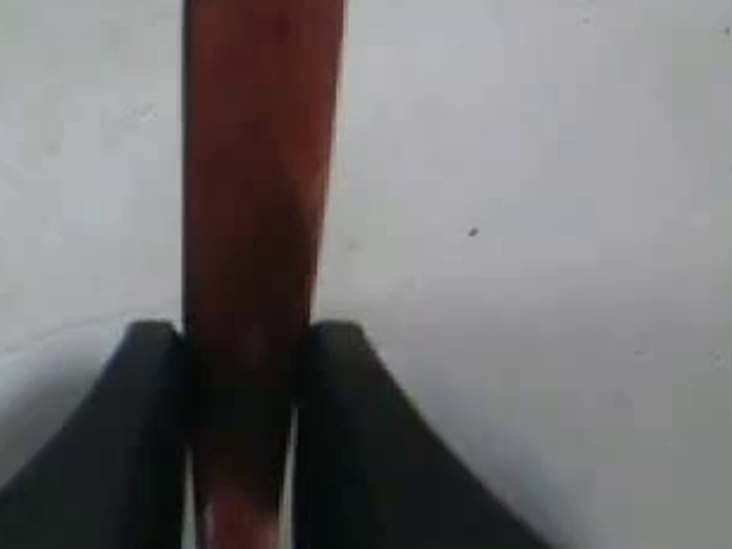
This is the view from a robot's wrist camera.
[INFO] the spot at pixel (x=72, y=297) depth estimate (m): 0.22
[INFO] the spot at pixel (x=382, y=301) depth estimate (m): 0.22
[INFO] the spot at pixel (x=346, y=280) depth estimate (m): 0.22
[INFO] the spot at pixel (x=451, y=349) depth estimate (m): 0.22
